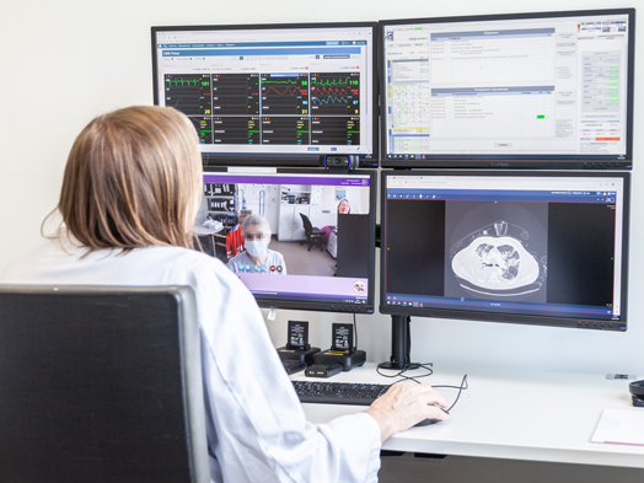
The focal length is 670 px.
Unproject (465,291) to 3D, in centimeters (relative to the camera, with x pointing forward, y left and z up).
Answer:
(176, -38, -13)

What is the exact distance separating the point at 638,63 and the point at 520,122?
0.36 meters

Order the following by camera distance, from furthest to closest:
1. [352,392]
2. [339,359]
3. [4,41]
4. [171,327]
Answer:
[4,41], [339,359], [352,392], [171,327]

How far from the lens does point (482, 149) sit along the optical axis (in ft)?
5.88

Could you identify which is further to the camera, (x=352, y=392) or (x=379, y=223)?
(x=379, y=223)

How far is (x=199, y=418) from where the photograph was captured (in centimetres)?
91

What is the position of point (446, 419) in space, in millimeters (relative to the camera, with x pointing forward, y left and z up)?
(1420, -265, -378)

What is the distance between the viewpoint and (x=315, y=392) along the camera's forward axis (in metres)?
1.58

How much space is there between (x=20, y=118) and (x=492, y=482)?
1951 millimetres

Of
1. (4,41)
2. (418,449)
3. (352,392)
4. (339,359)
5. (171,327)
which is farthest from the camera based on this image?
(4,41)

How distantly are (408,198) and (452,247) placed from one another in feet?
0.58

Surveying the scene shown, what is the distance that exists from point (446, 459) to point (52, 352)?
1.49 meters

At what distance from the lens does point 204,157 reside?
2021 millimetres

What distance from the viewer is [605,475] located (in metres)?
1.88

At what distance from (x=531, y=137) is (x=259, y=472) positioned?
117 cm

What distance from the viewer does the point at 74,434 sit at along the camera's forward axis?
3.00 ft

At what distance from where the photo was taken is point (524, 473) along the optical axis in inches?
77.6

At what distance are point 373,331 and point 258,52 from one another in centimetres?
90

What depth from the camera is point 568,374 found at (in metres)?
1.85

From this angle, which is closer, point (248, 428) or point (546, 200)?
point (248, 428)

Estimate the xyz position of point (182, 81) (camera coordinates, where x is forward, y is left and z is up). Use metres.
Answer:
(2.00, 0.41, 0.47)

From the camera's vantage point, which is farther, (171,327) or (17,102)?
(17,102)

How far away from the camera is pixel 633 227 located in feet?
5.91
